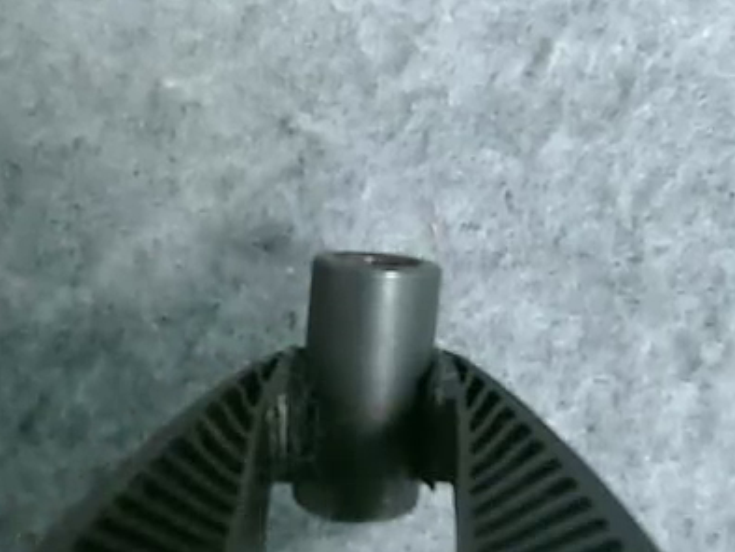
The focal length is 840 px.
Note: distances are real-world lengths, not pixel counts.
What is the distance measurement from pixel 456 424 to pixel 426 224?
0.209 ft

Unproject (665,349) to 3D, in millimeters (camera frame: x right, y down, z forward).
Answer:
(56, 14, 157)

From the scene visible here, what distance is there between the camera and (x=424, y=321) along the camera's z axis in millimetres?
123

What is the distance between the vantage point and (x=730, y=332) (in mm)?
156

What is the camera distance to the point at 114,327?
165mm

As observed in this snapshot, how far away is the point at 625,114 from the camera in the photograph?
0.557 ft

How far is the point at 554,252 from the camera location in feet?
0.535

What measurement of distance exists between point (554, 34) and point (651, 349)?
7.0 cm

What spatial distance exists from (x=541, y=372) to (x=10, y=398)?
0.326 ft

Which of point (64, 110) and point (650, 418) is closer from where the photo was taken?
point (650, 418)

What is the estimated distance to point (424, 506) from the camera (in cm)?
15.3

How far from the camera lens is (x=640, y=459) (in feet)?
0.500

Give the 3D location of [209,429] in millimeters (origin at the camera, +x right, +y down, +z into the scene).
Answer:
(-19, 19, 107)

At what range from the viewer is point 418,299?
122 millimetres

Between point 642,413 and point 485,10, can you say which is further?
point 485,10

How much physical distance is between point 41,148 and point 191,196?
34 millimetres

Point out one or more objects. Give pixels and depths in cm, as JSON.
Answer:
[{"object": "stubby matte-black sleeve", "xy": [374, 310], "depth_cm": 12.0}]
